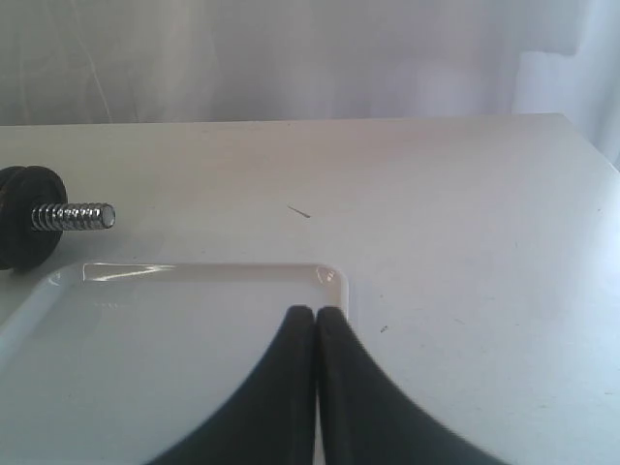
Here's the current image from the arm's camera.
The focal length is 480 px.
Input: For the spot at pixel (486, 173) and the spot at pixel (212, 443), how much farther from the camera is the first (centimetres)?
Output: 50.9 centimetres
Input: How far does the camera sit from the spot at pixel (562, 104) (centimetres)?
Output: 71.1 centimetres
Input: Of the spot at pixel (605, 307) and the spot at pixel (538, 396), which lies nearer to the camera?
Output: the spot at pixel (538, 396)
Input: distance from camera to the spot at pixel (235, 144) (centimetres)?
Output: 66.3 centimetres
Input: I want to know how far the spot at pixel (223, 359) is from the camera. Measure in centimetres.
Output: 34.6 centimetres
Input: How far is the spot at pixel (235, 144) to the spot at pixel (486, 173) (centimetres)?
Output: 33.0 centimetres
